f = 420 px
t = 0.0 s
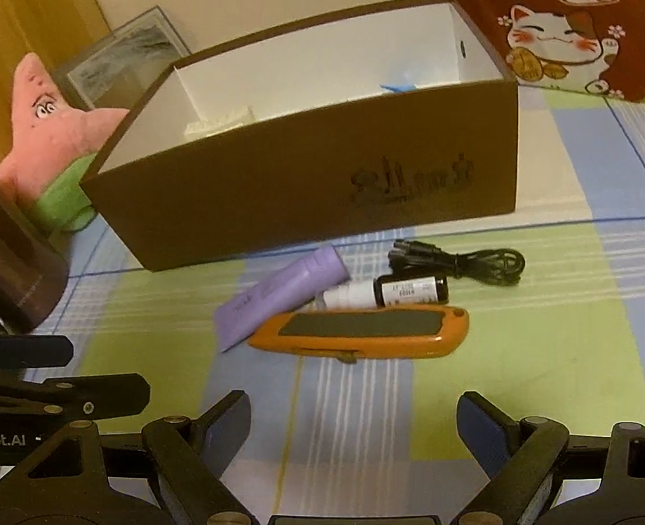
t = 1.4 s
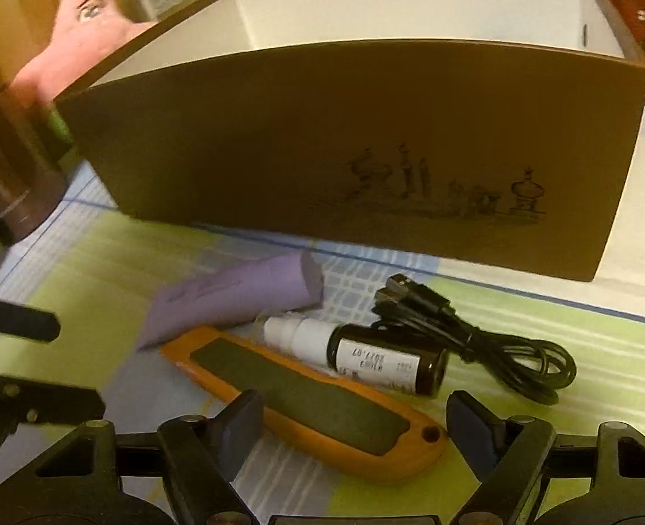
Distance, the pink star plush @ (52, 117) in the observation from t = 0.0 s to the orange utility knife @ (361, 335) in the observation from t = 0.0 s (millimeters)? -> The 3D distance between the pink star plush @ (52, 117) in the observation from t = 0.0 s and the orange utility knife @ (361, 335) in the observation from t = 0.0 s comes to 473 mm.
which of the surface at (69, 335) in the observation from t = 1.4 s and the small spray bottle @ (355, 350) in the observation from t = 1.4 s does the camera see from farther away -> Checking the surface at (69, 335) in the observation from t = 1.4 s against the small spray bottle @ (355, 350) in the observation from t = 1.4 s, the farther from the camera turns out to be the surface at (69, 335) in the observation from t = 1.4 s.
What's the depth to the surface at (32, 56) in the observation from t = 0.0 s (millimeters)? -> The distance from the camera to the surface at (32, 56) in the observation from t = 0.0 s is 439 mm.
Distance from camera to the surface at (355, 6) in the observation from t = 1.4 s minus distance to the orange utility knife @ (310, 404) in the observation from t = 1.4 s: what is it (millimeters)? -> The surface at (355, 6) in the observation from t = 1.4 s is farther from the camera than the orange utility knife @ (310, 404) in the observation from t = 1.4 s by 190 mm.
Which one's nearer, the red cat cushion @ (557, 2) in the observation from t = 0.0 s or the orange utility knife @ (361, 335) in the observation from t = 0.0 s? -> In the comparison between the red cat cushion @ (557, 2) in the observation from t = 0.0 s and the orange utility knife @ (361, 335) in the observation from t = 0.0 s, the closer to the camera is the orange utility knife.
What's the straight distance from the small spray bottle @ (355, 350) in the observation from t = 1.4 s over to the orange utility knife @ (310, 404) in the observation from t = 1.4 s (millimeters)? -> Taking depth into account, the small spray bottle @ (355, 350) in the observation from t = 1.4 s and the orange utility knife @ (310, 404) in the observation from t = 1.4 s are 29 mm apart.
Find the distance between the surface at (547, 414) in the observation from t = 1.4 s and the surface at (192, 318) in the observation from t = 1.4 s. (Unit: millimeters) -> The estimated distance from the surface at (192, 318) in the observation from t = 1.4 s to the surface at (547, 414) in the observation from t = 1.4 s is 179 mm.
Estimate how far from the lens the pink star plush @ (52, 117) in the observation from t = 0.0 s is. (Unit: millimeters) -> From where the picture was taken, the pink star plush @ (52, 117) in the observation from t = 0.0 s is about 445 mm away.
